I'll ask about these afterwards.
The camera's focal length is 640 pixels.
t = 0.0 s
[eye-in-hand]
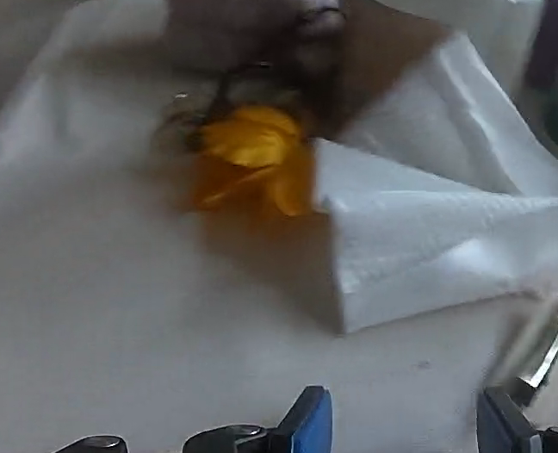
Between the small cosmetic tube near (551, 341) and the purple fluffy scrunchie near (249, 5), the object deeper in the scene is the purple fluffy scrunchie.
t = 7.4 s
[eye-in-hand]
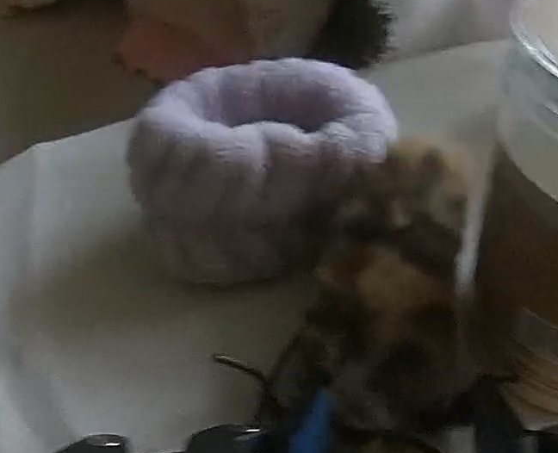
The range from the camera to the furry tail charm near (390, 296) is 15.9 cm.
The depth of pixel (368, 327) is 15.5 cm.
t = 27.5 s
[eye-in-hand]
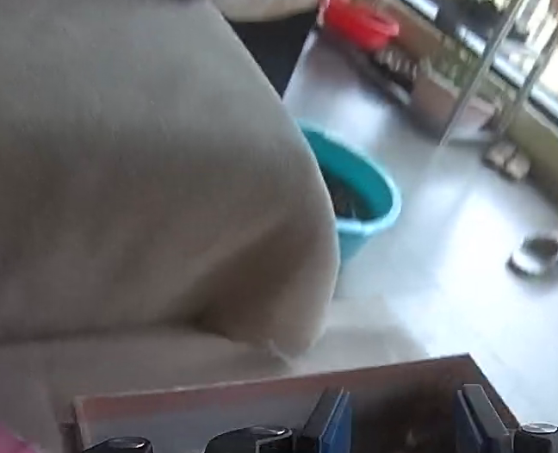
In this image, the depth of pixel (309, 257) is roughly 31.3 cm.
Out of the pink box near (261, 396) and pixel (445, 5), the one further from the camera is pixel (445, 5).
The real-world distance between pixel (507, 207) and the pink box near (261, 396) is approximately 179.1 cm.
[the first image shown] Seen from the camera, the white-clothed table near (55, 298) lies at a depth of 19.6 cm.
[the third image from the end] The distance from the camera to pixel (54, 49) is 33.0 cm.
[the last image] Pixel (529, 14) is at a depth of 198.0 cm.
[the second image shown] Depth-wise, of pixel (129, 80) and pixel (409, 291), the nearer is pixel (409, 291).
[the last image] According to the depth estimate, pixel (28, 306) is 26.0 cm from the camera.
